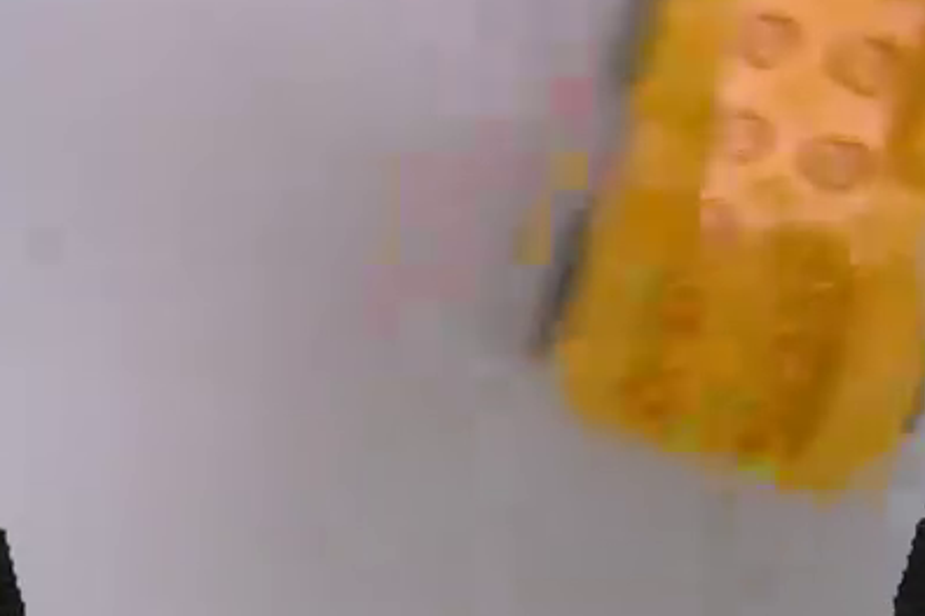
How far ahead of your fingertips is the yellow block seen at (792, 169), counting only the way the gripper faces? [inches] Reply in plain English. Depth-wise, along the approach, the yellow block seen at (792, 169) lies in front of the fingers by 1.9 inches.
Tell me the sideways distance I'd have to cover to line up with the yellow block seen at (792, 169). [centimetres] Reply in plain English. Lining my fingers up with the yellow block seen at (792, 169) takes a sideways move of 4.6 centimetres to the right.
